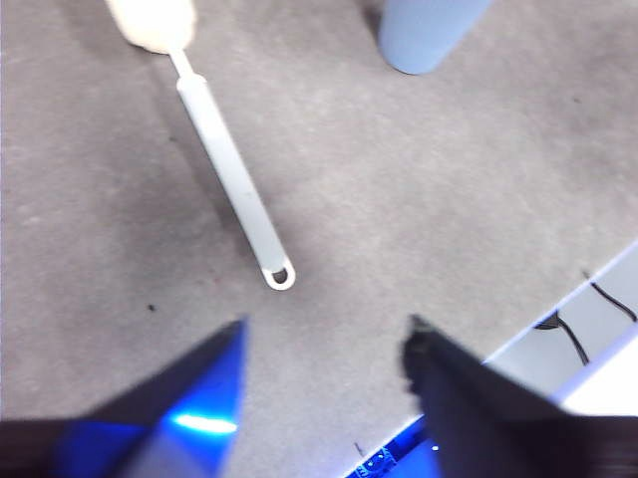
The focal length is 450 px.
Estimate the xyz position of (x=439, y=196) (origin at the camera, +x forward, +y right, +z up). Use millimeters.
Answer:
(350, 87, 33)

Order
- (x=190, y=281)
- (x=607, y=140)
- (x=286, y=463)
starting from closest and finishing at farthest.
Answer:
(x=286, y=463)
(x=190, y=281)
(x=607, y=140)

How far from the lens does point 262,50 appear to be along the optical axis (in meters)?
0.363

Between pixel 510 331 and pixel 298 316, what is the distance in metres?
0.153

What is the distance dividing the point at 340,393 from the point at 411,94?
0.798ft

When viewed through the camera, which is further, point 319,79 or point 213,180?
point 319,79

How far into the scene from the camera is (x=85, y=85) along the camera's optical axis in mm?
328

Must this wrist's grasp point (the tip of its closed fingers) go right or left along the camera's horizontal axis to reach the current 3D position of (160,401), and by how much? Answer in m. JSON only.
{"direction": "left", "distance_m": 0.031}

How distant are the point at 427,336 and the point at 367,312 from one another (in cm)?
19.8

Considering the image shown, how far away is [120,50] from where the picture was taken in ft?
1.121

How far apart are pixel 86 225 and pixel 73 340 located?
7.4cm

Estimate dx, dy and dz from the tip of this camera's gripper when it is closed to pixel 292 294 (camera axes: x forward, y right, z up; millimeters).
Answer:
(174, -23, -10)

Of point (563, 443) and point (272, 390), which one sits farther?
point (272, 390)

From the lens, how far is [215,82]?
1.138ft

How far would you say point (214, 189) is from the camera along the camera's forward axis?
1.050ft

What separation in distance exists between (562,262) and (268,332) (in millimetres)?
231

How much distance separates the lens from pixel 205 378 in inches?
3.87

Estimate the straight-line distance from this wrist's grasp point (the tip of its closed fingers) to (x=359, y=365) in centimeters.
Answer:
17.8

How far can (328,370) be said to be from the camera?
295 millimetres

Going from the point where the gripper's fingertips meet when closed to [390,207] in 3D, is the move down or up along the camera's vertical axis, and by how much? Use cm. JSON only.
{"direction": "up", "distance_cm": 5.1}

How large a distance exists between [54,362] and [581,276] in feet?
1.209

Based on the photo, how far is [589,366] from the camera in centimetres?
33.5

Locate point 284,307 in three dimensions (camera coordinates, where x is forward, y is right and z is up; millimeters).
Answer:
(303, -28, -45)

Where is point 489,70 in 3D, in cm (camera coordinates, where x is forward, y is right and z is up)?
(39.8, 14.3, 14.8)

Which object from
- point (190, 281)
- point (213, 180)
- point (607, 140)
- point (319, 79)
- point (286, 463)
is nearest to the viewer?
point (286, 463)

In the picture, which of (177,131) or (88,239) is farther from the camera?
(177,131)

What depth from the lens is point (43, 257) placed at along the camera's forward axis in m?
0.286
